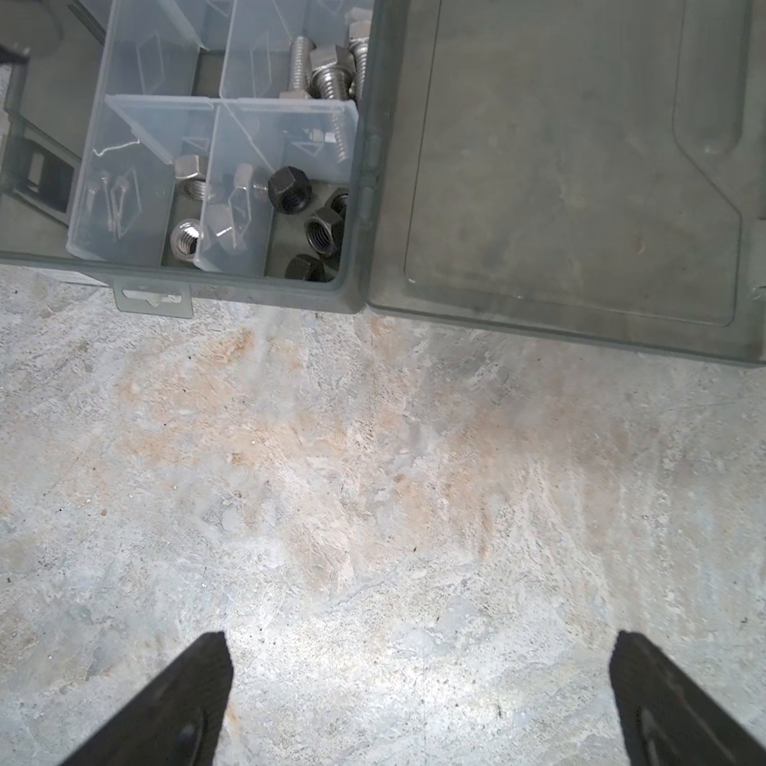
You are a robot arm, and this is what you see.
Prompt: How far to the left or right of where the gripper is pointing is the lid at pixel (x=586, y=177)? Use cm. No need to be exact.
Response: Right 9 cm.

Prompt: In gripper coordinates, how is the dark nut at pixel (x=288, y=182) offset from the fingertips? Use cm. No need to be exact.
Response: Left 7 cm, up 9 cm and forward 20 cm.

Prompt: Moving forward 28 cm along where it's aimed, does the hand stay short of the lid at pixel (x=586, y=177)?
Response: No.

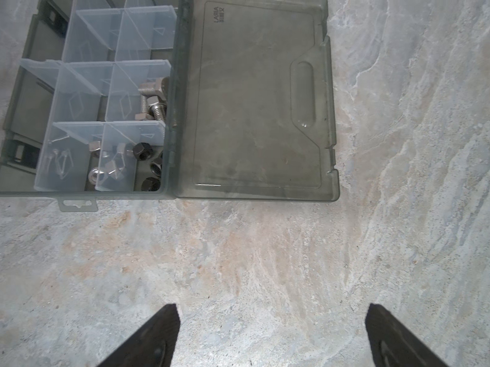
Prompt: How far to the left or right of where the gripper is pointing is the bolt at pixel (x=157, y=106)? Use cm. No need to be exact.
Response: Left 15 cm.

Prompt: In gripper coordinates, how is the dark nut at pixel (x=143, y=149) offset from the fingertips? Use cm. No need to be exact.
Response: Left 16 cm, up 2 cm and forward 20 cm.

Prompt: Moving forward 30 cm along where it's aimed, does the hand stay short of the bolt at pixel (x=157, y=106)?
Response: No.

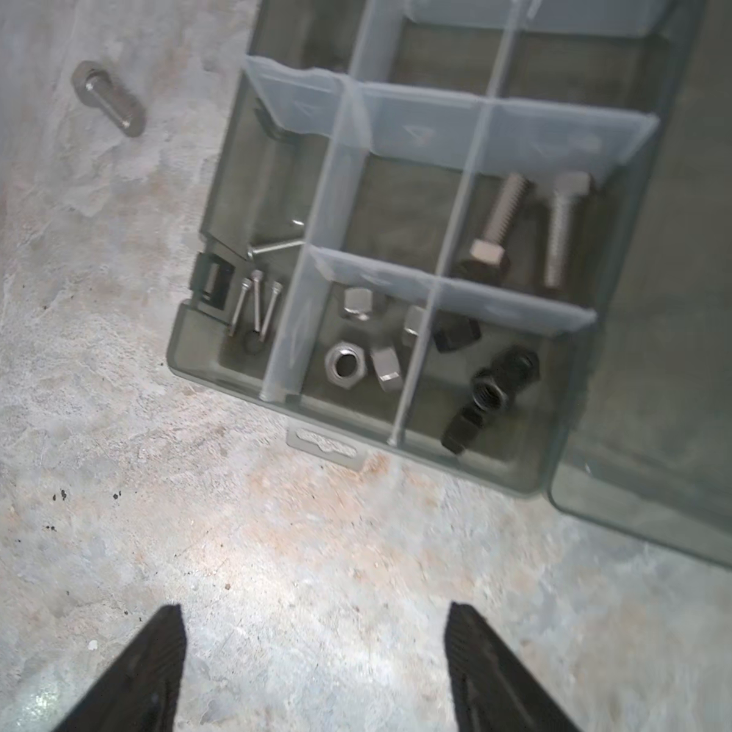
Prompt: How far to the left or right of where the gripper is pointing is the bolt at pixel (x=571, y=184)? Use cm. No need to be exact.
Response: Right 13 cm.

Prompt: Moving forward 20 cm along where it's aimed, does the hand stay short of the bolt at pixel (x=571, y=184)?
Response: No.

